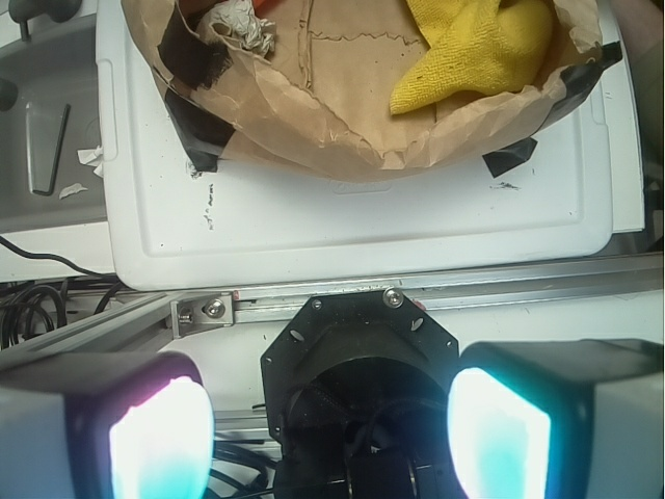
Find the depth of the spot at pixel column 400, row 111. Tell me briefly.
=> Looks like 0.258 m.
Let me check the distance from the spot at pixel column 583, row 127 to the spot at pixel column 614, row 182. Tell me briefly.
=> 0.054 m
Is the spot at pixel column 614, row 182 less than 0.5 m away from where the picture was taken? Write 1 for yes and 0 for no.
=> 1
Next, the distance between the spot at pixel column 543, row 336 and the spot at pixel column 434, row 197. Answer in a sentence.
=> It comes to 0.144 m.
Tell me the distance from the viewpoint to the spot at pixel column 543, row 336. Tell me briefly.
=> 0.268 m or so.
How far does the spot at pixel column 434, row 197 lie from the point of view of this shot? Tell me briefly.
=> 0.267 m, roughly.
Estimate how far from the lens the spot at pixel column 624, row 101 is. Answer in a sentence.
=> The spot at pixel column 624, row 101 sits about 0.273 m away.
